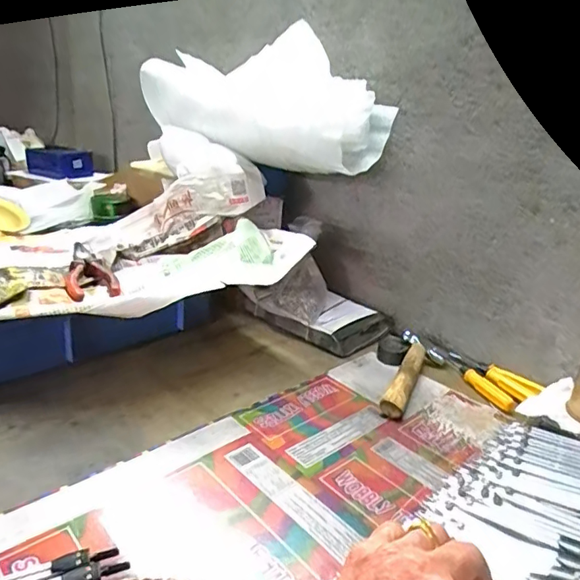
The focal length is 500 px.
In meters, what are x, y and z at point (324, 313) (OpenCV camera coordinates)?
(0.047, 0.032, 0.675)

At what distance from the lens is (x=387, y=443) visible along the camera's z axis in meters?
0.48

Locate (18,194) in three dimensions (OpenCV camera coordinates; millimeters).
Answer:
(-490, -173, 902)

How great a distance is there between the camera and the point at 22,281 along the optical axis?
542mm

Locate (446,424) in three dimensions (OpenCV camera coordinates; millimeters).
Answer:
(161, 138, 514)

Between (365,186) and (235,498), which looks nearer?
(235,498)

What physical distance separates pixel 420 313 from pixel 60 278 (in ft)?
1.48

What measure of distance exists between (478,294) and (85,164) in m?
0.85

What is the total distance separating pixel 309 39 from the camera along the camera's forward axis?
1.971 ft

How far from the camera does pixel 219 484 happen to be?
41.6 centimetres

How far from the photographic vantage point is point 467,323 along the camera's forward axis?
0.65m

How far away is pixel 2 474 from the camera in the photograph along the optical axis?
41.6cm

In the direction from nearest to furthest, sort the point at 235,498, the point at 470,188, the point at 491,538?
the point at 491,538, the point at 235,498, the point at 470,188

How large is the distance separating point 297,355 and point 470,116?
34.6 centimetres

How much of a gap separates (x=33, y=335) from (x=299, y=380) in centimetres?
28.4

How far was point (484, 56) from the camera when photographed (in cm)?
55.1

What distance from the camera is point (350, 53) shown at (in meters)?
0.67

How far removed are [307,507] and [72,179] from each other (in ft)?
2.92

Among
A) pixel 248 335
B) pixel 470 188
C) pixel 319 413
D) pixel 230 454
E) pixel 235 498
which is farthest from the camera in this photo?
pixel 248 335

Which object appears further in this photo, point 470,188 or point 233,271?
point 470,188

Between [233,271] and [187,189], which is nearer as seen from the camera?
[233,271]

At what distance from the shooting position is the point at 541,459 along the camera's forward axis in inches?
17.21

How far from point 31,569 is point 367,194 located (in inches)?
22.28
